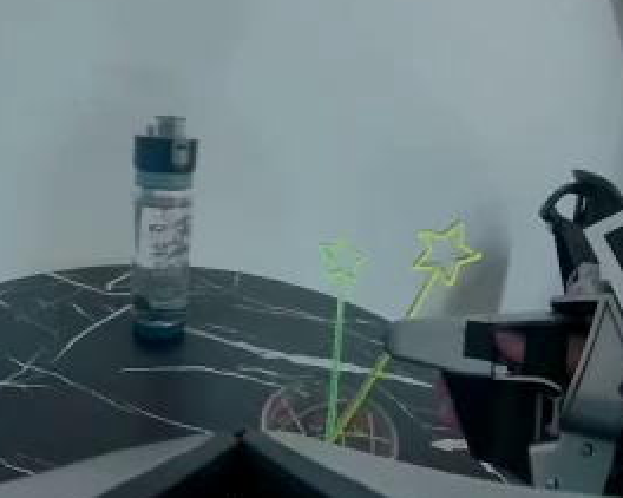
What's the z-distance of the surface at [428, 482] from the camera? Answer: The distance between the camera and the surface at [428, 482] comes out to 7.3 centimetres.
what is distance of the surface at [102, 293] to the camera Answer: In this image, the depth of the surface at [102, 293] is roughly 47.2 centimetres.
From this vantage point, how far off is the surface at [133, 116]? Answer: The surface at [133, 116] is at a depth of 58.3 centimetres.
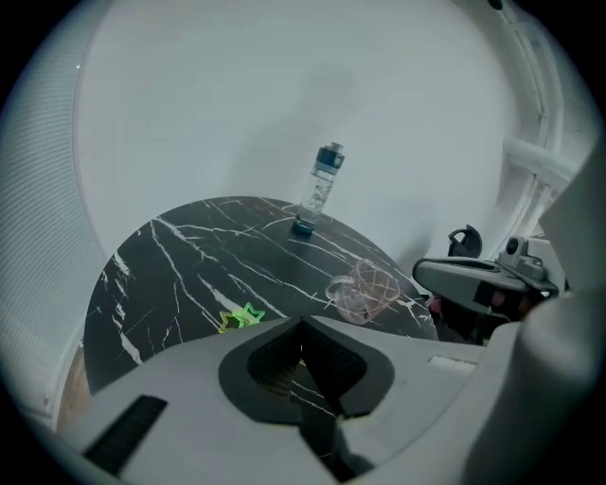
What's the z-distance of the surface at [275, 272] from the camera? Answer: The distance between the camera and the surface at [275, 272] comes out to 27.6 centimetres.
what is distance of the surface at [333, 187] to the camera Answer: In this image, the depth of the surface at [333, 187] is roughly 69.6 centimetres.
From this vantage point, how far off is the surface at [398, 298]? Answer: The surface at [398, 298] is at a depth of 32.9 centimetres.
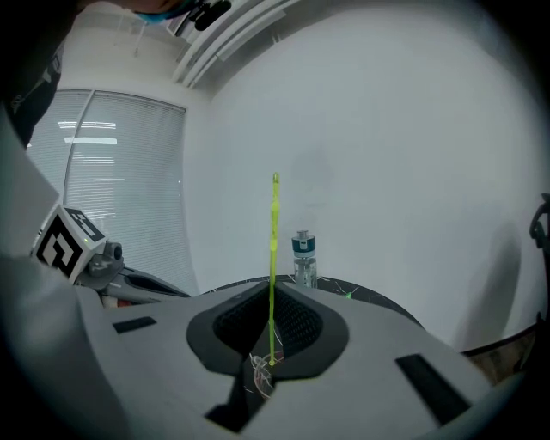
What's the z-distance of the surface at [386, 224] from the camera? Answer: The distance between the camera and the surface at [386, 224] comes out to 47.6 centimetres.
what is distance of the surface at [372, 171] to the camera Answer: In this image, the depth of the surface at [372, 171] is roughly 48.9 centimetres.
From this vantage point, how far off is the surface at [222, 259]? Answer: The surface at [222, 259] is at a depth of 100.0 centimetres.
